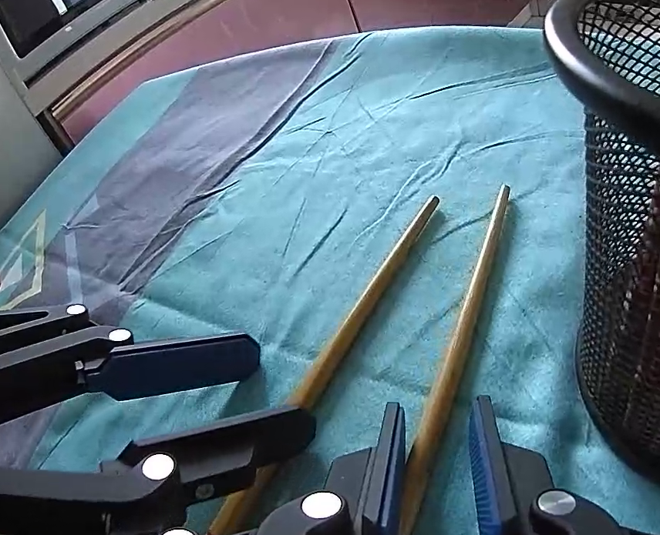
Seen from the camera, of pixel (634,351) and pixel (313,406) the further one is pixel (313,406).
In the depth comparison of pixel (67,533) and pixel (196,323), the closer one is pixel (67,533).
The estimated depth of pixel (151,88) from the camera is 45.7cm.
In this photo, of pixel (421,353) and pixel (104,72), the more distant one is pixel (104,72).
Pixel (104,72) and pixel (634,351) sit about 75.7cm from each other.
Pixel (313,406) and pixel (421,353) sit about 3.7cm from each other.
